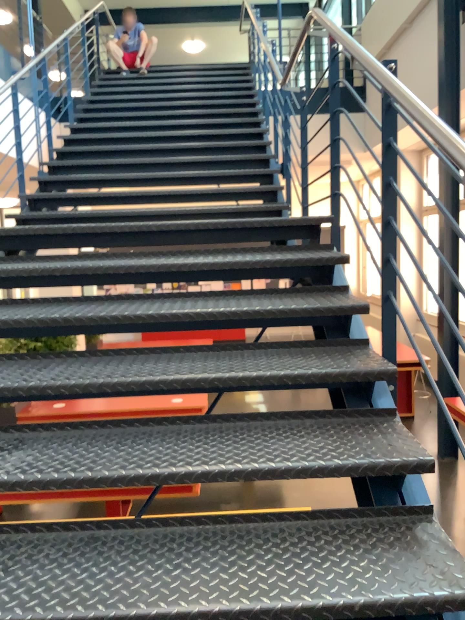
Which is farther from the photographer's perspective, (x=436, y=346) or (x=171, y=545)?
(x=436, y=346)

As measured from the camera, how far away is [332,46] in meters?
2.61

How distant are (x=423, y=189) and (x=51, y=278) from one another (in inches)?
61.2

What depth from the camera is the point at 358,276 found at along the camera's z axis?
7.63 feet

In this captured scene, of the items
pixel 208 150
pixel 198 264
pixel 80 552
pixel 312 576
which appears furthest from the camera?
pixel 208 150

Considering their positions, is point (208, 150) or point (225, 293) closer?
point (225, 293)

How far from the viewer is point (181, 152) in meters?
4.91

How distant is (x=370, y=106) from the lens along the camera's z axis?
2.08 metres

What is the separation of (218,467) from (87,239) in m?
1.49

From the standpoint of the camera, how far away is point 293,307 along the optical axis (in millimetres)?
2072

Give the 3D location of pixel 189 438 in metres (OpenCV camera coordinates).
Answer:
(-0.13, 0.40, 1.55)

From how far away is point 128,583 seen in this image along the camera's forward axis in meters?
1.17

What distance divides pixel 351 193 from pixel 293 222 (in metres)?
0.39

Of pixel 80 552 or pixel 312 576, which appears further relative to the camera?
pixel 80 552

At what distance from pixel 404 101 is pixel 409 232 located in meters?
0.50

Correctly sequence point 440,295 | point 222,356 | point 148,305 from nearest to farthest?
point 440,295
point 222,356
point 148,305

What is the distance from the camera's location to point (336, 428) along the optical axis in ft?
5.16

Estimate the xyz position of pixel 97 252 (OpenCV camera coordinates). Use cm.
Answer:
(-63, -24, 243)

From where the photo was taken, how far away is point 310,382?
5.61ft

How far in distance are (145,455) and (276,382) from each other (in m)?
0.48

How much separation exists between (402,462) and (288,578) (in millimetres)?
436

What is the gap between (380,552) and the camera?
125 cm

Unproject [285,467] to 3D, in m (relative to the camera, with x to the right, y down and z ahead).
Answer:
(0.14, 0.43, 1.38)
